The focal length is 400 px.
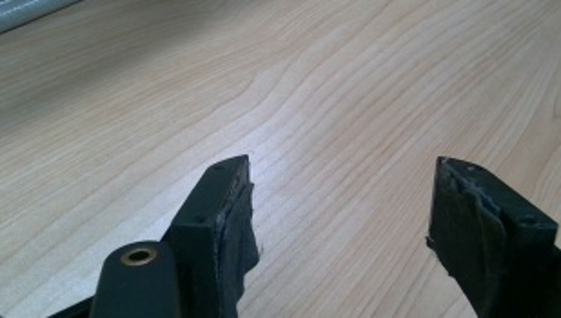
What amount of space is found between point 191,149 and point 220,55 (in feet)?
0.19

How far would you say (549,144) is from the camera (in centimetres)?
22.2

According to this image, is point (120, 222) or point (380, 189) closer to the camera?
point (120, 222)

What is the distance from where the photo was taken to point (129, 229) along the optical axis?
14.9 cm

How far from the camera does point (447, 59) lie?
0.24 metres

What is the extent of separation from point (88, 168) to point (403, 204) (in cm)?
13.5

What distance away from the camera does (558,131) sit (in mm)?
229

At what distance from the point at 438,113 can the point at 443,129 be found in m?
0.01

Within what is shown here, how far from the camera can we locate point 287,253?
156mm

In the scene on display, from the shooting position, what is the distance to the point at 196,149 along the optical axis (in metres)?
0.17

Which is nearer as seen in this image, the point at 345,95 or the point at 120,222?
the point at 120,222

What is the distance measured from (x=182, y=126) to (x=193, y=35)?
0.185 feet

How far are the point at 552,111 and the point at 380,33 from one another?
0.12 meters

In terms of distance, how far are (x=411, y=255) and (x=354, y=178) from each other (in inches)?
1.66

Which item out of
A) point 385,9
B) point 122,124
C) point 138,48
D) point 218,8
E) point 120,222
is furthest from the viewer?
point 385,9

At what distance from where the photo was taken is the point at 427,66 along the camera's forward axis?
233 millimetres

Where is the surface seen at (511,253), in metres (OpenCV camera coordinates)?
(0.042, 0.017, 0.068)

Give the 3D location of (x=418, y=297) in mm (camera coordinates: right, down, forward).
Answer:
(57, 57, 158)

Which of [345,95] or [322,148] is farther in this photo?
[345,95]

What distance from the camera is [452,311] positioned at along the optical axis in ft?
0.52

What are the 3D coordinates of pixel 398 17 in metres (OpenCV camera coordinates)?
(0.075, -0.090, 0.252)

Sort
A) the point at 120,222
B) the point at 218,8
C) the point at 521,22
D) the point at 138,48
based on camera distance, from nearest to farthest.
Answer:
the point at 120,222, the point at 138,48, the point at 218,8, the point at 521,22

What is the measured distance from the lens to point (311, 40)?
22.3 cm
